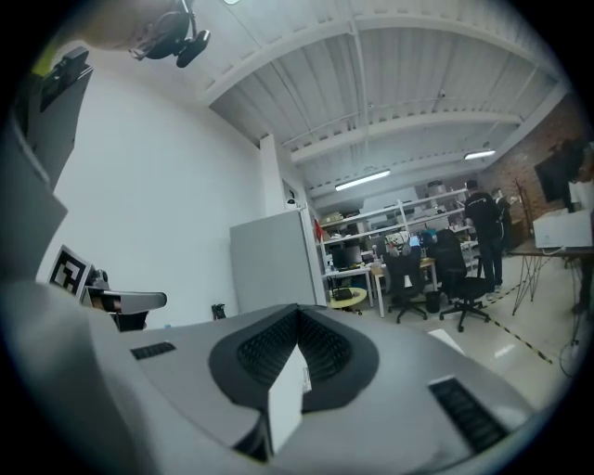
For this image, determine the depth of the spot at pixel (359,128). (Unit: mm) 1774 mm
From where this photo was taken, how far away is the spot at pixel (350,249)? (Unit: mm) 2991 mm
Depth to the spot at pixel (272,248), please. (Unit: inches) 31.6 in
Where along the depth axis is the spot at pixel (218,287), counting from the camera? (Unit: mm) 806 mm
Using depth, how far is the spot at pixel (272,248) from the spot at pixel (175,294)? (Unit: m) 0.588 m
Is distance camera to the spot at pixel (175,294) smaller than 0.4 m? no
